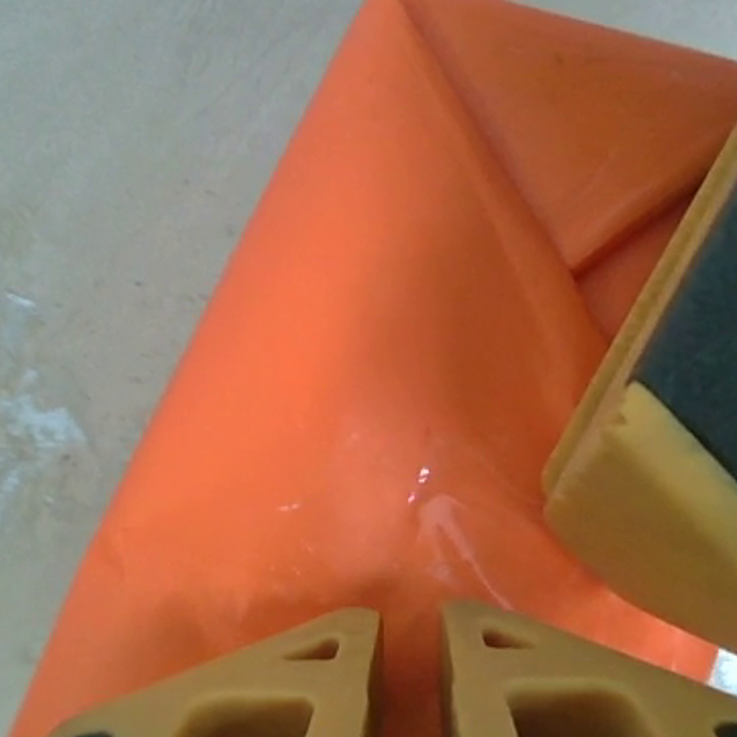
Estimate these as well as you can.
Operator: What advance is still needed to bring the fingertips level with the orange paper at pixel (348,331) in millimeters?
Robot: about 22mm
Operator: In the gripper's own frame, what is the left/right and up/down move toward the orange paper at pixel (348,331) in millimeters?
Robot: left 8mm and up 29mm
